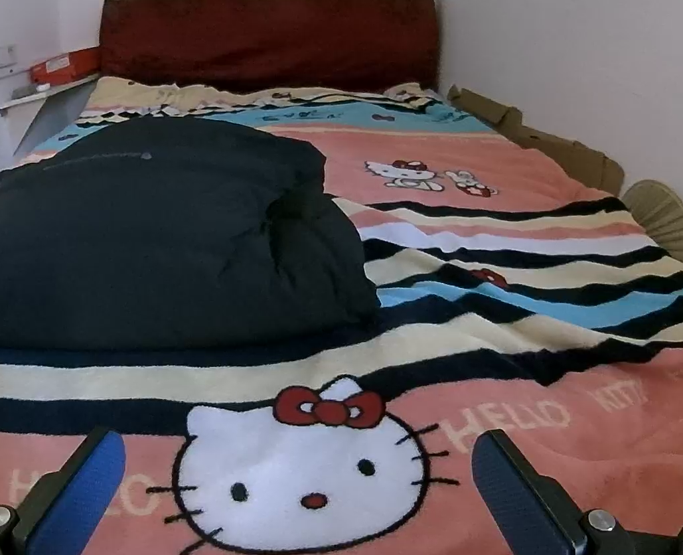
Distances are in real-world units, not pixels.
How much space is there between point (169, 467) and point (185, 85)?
1668 mm

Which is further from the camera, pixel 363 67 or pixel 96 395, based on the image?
pixel 363 67

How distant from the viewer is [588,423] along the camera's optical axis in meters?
0.255

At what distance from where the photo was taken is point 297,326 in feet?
1.066

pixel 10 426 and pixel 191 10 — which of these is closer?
pixel 10 426

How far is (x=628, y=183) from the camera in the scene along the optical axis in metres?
0.721

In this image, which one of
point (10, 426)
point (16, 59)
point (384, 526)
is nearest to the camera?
point (384, 526)

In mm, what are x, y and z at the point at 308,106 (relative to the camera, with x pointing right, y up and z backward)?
(-100, 588, -1322)

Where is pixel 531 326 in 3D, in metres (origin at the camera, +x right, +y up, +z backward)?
(0.177, -0.042, -0.351)

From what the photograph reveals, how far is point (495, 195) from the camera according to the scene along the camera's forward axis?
763 millimetres

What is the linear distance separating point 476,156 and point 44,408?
101.3 centimetres

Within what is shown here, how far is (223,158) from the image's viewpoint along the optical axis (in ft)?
1.304

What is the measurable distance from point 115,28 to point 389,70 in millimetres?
1202

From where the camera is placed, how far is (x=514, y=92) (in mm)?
1136

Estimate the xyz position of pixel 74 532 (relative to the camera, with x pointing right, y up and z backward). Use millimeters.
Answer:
(-59, -57, -64)

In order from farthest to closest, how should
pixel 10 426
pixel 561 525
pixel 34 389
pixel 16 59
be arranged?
pixel 16 59, pixel 34 389, pixel 10 426, pixel 561 525

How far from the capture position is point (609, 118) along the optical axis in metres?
0.747

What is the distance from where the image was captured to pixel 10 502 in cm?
16.3

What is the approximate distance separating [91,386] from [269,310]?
0.155 metres

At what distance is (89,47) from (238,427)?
1975 mm

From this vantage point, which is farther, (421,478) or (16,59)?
(16,59)

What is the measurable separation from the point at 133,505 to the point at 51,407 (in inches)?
4.73

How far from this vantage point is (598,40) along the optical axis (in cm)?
71.9
